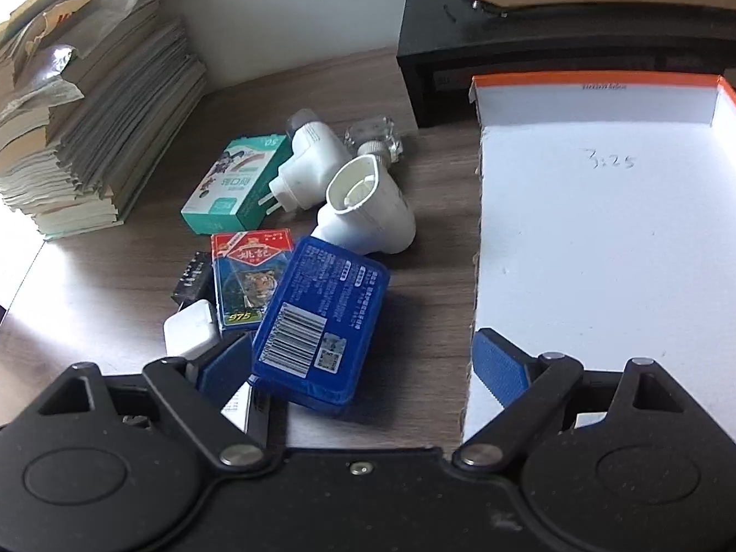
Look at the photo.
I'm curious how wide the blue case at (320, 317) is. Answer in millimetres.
The blue case at (320, 317): about 55 mm.

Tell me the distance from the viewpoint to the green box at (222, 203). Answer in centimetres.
It's 32.8 cm away.

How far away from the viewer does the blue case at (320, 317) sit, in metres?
Roughly 0.209 m.

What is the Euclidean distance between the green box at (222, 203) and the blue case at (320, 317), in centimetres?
Close to 16.7 cm.

